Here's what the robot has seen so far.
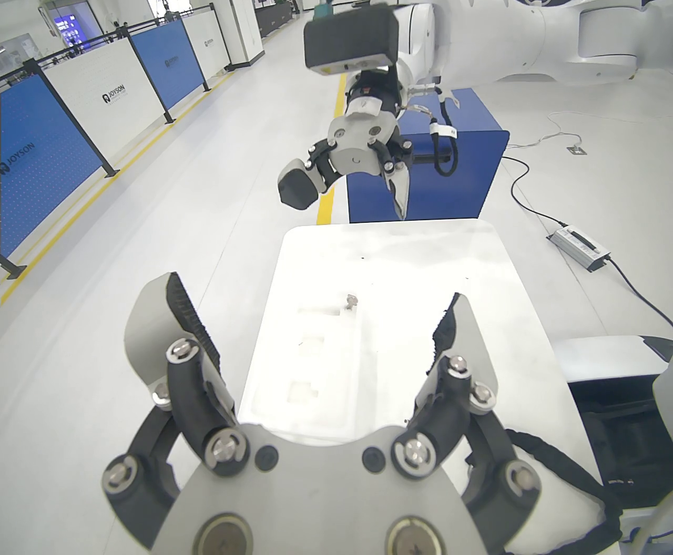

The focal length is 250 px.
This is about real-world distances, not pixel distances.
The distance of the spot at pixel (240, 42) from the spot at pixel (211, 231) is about 5.208 m.
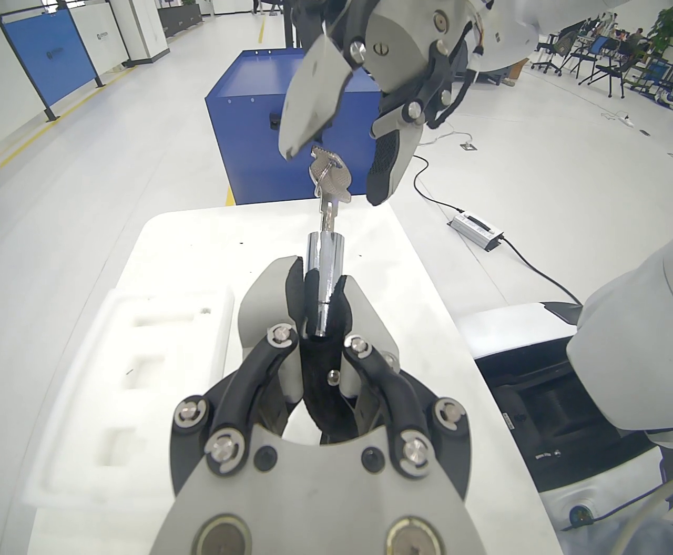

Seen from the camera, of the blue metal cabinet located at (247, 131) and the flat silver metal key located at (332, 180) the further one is the blue metal cabinet.
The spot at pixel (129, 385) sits 0.323 m from the camera.
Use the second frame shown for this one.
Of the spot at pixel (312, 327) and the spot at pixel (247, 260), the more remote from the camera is the spot at pixel (247, 260).
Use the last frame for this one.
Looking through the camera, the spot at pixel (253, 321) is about 0.092 m away.
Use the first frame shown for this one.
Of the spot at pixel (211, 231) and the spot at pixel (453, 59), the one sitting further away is the spot at pixel (211, 231).
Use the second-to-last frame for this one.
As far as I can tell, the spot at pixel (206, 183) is 2.256 m from the camera.
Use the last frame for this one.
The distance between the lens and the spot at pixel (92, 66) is 3.398 m.
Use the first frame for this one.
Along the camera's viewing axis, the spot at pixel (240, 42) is 4.623 m out.
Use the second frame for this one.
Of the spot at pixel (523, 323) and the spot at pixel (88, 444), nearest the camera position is the spot at pixel (88, 444).
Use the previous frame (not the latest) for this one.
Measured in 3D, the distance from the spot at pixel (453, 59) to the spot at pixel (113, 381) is 1.678 m.
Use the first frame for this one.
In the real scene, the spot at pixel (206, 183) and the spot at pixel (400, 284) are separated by 2.251 m, point to point.
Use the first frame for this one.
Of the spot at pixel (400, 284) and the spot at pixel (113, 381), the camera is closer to the spot at pixel (400, 284).
